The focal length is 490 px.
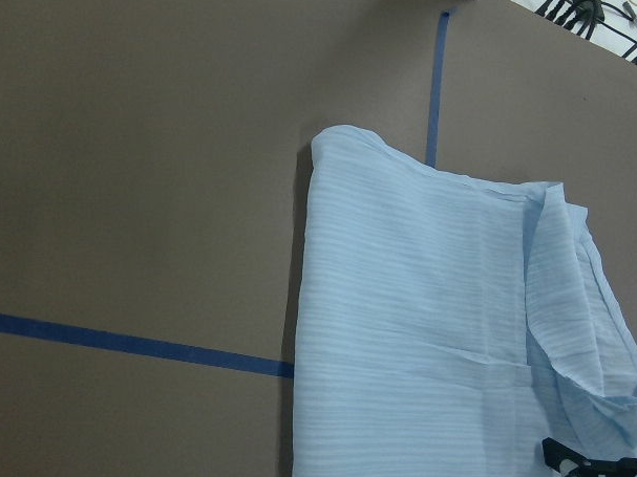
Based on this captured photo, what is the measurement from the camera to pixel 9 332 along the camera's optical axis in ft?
0.88

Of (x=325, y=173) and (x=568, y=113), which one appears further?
(x=568, y=113)

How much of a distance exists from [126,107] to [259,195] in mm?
105

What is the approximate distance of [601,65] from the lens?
1.761 feet

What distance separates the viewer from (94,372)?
0.917ft

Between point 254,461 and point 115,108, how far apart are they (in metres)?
0.24

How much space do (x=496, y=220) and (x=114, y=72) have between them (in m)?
0.33

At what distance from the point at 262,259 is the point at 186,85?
0.13 meters

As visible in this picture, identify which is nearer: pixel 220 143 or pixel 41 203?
pixel 41 203

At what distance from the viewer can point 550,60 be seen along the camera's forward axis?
50.4 cm

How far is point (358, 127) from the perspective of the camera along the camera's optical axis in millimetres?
392

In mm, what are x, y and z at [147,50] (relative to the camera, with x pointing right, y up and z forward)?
(-119, 130, 337)

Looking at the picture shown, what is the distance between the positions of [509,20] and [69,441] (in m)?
0.52

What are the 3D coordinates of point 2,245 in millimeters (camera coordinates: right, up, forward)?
(-181, -4, 277)

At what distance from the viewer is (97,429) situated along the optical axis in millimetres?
273

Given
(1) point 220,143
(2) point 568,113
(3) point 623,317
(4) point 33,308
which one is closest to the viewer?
(4) point 33,308

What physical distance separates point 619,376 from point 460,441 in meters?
0.19

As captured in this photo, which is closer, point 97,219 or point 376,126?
point 97,219

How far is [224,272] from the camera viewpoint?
32.3cm

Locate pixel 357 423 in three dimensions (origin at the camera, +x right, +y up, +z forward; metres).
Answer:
(0.026, -0.124, 0.327)

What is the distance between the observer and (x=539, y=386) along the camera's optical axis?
39.8cm

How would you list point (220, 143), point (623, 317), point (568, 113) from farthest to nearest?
point (568, 113) > point (623, 317) > point (220, 143)

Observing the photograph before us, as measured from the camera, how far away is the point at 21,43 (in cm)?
30.7
